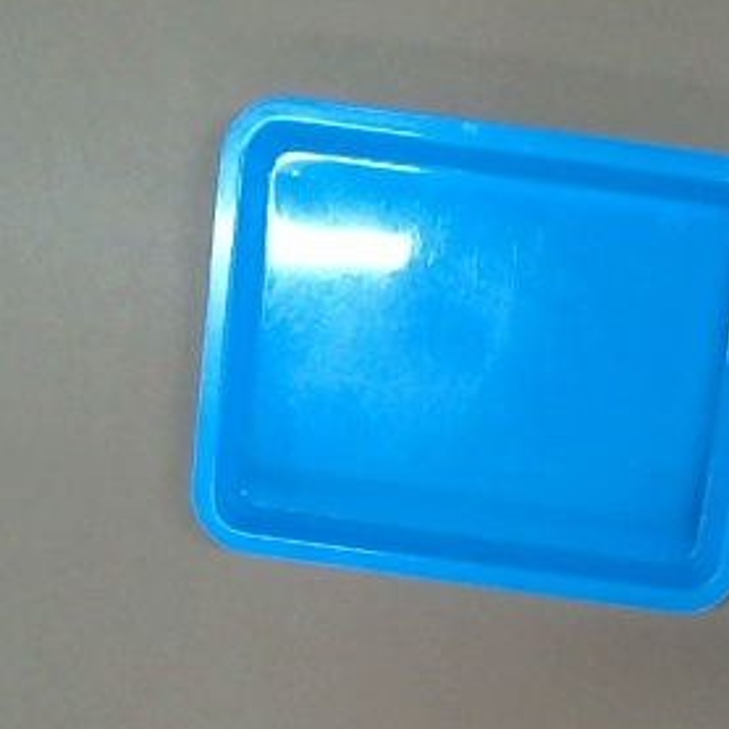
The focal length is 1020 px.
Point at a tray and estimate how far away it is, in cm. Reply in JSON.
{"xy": [496, 342], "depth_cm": 61.7}
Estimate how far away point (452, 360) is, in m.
0.619
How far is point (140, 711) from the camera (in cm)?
66.3
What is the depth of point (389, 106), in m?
0.595
